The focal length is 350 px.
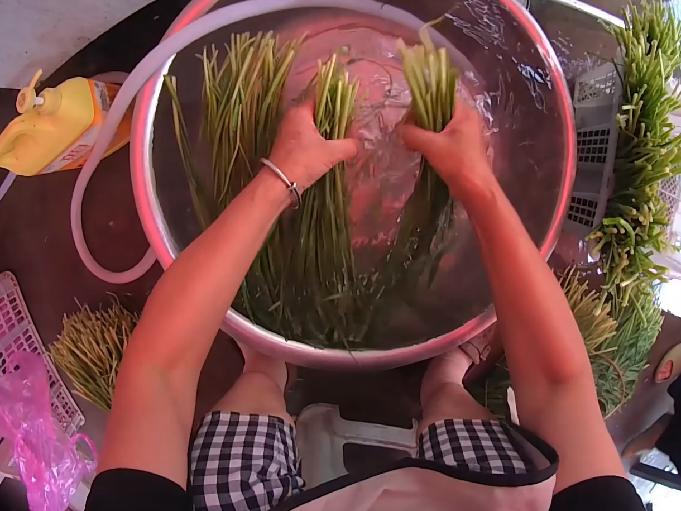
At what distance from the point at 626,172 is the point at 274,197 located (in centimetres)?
44.0

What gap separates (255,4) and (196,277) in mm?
312

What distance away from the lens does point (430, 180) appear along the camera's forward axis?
0.38 metres

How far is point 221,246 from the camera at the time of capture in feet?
0.96

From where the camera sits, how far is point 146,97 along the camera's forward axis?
0.34 m

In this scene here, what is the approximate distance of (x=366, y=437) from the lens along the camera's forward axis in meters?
0.60

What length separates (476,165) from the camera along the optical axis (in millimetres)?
308

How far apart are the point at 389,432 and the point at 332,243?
0.43 metres

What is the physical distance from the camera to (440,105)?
32.6 cm

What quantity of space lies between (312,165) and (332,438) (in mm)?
506

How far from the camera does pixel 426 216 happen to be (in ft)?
1.30

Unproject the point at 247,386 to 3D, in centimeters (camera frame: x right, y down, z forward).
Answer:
(-12.8, 17.5, 42.9)

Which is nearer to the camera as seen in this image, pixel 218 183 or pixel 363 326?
pixel 218 183

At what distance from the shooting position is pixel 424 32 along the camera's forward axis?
11.74 inches

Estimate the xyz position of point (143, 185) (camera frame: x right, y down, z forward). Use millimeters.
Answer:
(-250, -86, 378)

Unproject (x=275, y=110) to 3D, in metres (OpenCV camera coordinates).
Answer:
(-0.076, -0.164, 0.365)

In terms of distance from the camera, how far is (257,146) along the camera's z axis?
1.231 ft

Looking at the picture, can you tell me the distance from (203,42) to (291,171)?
0.22m

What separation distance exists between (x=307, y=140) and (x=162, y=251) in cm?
22.9
